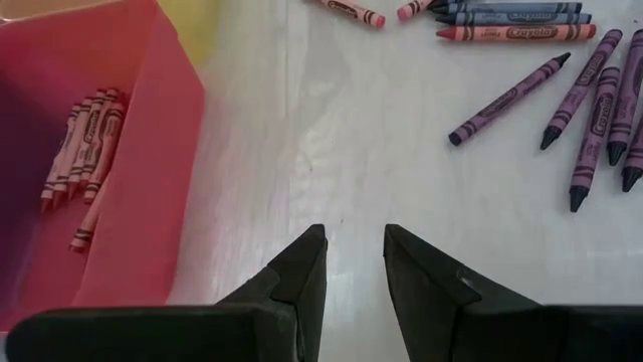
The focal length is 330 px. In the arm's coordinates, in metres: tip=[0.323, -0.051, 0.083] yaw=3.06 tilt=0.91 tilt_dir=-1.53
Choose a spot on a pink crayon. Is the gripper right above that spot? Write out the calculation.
Pink crayon: pixel (365, 15)
Spot straight below the gripper: (366, 293)
Offset right in the image ≈ 0.015 m
Offset up in the image ≈ 0.195 m
Image right, in the arm's axes = (cos(yaw), sin(yaw)) = (cos(3.06), sin(3.06)) = (-0.997, 0.082)
Image up, in the arm's axes = (-sin(yaw), cos(yaw)) = (-0.082, -0.997)
Move = offset right · image right + offset up · image up = 0.015 · (-0.997, 0.082) + 0.195 · (-0.082, -0.997) = (-0.031, -0.193) m
New position = tip + move = (0.323, -0.051) + (-0.031, -0.193) = (0.292, -0.244) m
Length of the move = √((-0.031)² + (-0.193)²) = 0.195 m
Lined up (within 0.02 m)? 0.195 ≥ 0.02, so no
